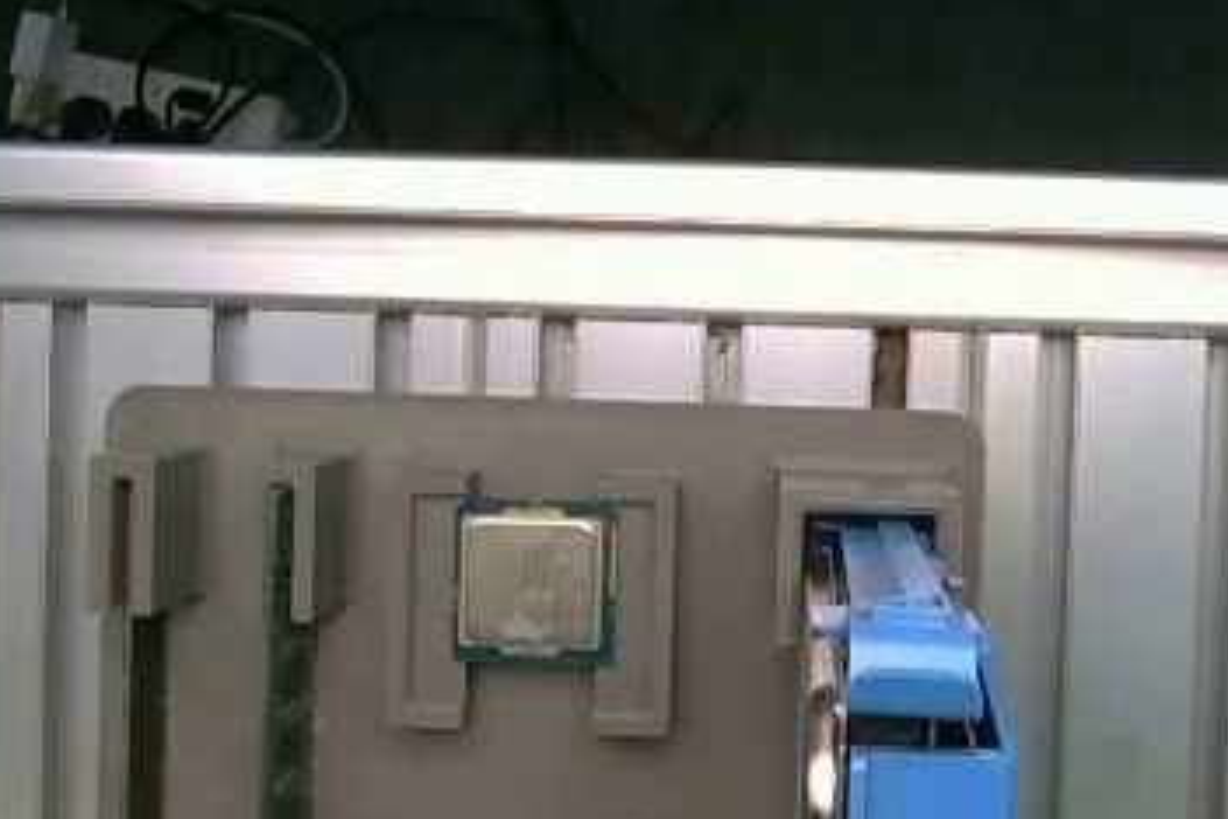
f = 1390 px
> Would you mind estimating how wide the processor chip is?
Somewhere near 0.033 m.
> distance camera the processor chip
Roughly 0.310 m.
